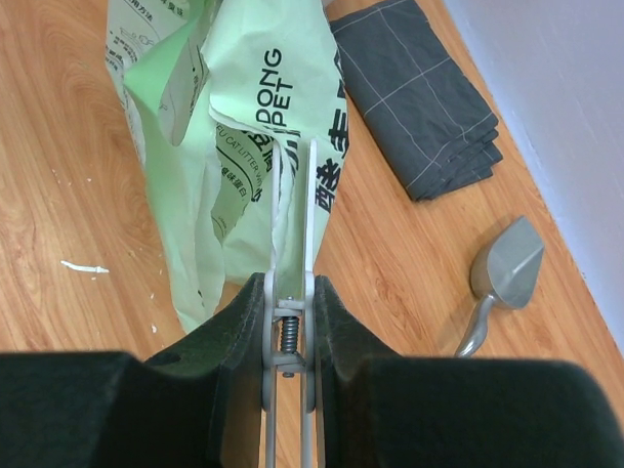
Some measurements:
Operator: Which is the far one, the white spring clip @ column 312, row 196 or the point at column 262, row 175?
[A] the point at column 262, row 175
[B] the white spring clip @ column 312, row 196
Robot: A
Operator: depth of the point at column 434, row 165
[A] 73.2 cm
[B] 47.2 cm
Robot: B
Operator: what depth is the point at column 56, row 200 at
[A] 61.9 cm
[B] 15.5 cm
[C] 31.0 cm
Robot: C
